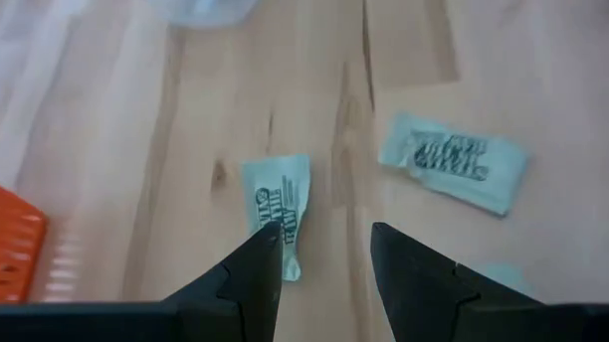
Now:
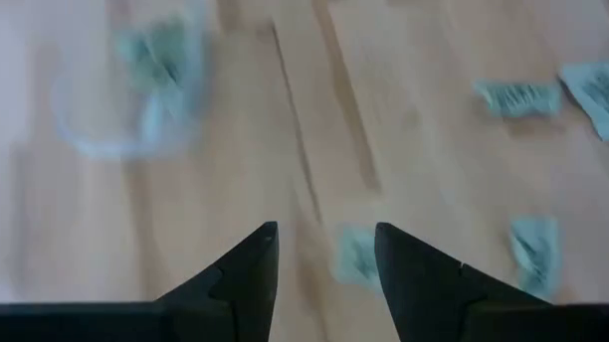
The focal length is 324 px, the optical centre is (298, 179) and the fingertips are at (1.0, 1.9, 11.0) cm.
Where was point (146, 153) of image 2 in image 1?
[196, 28]
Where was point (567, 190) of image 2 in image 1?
out of view
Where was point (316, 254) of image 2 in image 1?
[361, 139]
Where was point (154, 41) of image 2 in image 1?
out of view
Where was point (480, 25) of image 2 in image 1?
out of view
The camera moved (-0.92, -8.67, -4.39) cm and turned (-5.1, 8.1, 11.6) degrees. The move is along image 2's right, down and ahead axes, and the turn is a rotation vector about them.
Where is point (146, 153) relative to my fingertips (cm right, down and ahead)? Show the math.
Same point in image 1: (196, 28)
Lens distortion: small
Without the rotation = (196, 28) rotated by (5.1, -8.1, -11.6) degrees = (101, 12)
Parallax in y = 12 - 153 = -141 px
Pixels from centre = 12 - 179 = -167 px
Depth = (focal length × move down - pixels from centre × move ahead) / parallax = (324 × (-8.67) - (-167) × (-4.39)) / (-141) = (-2809.08 - 733.13) / (-141) = -3542.21 / (-141) = 25.1 cm
Right of the camera ≈ -11.9 cm
Down from the camera ≈ -2.1 cm
From the fingertips = (right, down, depth) - fingertips = (-11.9, -2.1, 25.1) - (1.0, 1.9, 11.0) = (-12.9, -4.0, 14.1) cm
If I closed now, would that point be between the fingertips? no
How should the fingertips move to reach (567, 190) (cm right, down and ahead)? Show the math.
Same point in image 1: out of view, so can't triangulate
Estimated depth ≈ 19.3 cm
Right of the camera ≈ 16.3 cm
Down from the camera ≈ 0.6 cm
From the fingertips = (right, down, depth) - fingertips = (16.3, 0.6, 19.3) - (1.0, 1.9, 11.0) = (15.3, -1.3, 8.3) cm
If I closed now, would that point be between the fingertips? no
